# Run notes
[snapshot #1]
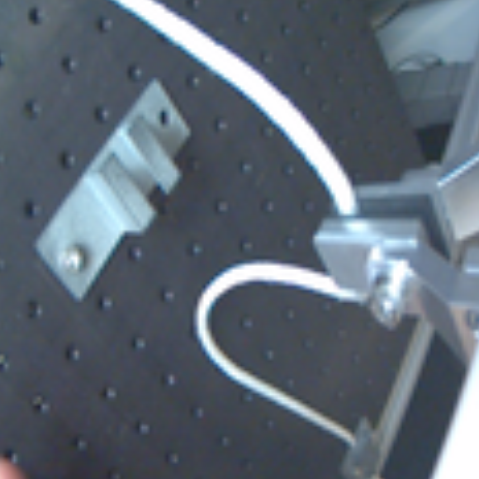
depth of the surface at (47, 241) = 19.1 cm
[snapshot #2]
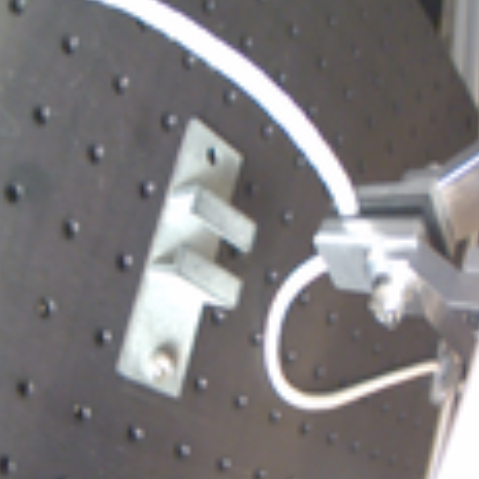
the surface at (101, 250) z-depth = 16.9 cm
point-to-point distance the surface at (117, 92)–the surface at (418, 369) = 24.4 cm
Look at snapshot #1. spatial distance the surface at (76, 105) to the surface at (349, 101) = 19.7 cm
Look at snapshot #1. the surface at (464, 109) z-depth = 50.0 cm
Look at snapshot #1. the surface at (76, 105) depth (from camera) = 19.9 cm
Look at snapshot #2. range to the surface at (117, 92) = 17.3 cm
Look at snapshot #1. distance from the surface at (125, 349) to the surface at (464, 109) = 47.4 cm
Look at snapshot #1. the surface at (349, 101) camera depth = 31.2 cm
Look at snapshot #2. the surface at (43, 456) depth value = 15.4 cm
